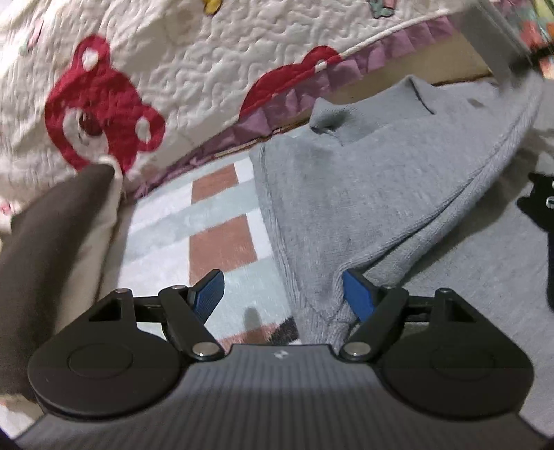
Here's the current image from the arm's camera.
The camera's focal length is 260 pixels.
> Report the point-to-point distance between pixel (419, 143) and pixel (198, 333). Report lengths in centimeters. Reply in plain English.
Straight-line distance, pixel (419, 143) to pixel (198, 333): 22.6 centimeters.
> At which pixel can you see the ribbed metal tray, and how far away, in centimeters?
This photo doesn't show any ribbed metal tray.
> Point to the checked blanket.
(208, 225)
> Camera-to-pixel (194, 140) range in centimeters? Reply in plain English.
The camera's distance to pixel (194, 140) comes out to 38.6 centimeters.
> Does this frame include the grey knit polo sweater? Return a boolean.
true
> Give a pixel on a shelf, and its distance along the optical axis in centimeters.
There isn't a shelf in this view.
